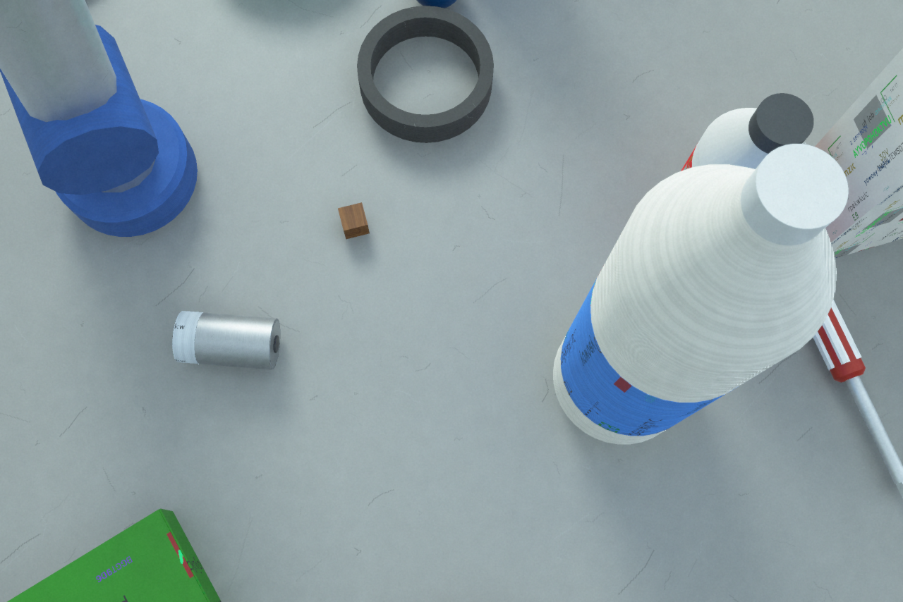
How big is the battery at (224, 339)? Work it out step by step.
Real size: about 6.5 cm
Edge pixels: (173, 335), (279, 344)
Size in pixels = sqrt((279 - 173)^2 + (344 - 335)^2) = 106 px
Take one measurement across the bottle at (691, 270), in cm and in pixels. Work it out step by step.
Real size: about 8.6 cm
Edge pixels: (645, 195), (755, 375)
Size in pixels = sqrt((755 - 645)^2 + (375 - 195)^2) = 211 px
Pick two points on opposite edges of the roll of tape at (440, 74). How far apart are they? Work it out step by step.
Real size: about 9.3 cm
Edge pixels: (358, 74), (492, 74)
Size in pixels = 492 - 358 = 134 px
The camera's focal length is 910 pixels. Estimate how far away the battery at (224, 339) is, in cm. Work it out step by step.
Distance from the camera = focal length * real size / size in pixels = 910 * 6.5 / 106 = 55.8 cm
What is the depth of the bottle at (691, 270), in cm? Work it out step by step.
Distance from the camera = focal length * real size / size in pixels = 910 * 8.6 / 211 = 37.1 cm
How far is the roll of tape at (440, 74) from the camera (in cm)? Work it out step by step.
Distance from the camera = focal length * real size / size in pixels = 910 * 9.3 / 134 = 63.2 cm
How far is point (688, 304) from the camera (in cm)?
34.5
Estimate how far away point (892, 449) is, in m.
0.568
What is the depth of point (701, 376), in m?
0.378
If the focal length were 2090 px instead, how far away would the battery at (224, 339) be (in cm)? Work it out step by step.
Distance from the camera = focal length * real size / size in pixels = 2090 * 6.5 / 106 = 128.2 cm
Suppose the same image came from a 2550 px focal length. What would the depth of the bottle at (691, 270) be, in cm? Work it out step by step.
Distance from the camera = focal length * real size / size in pixels = 2550 * 8.6 / 211 = 103.9 cm
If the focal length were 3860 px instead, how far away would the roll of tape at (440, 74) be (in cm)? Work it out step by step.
Distance from the camera = focal length * real size / size in pixels = 3860 * 9.3 / 134 = 267.9 cm
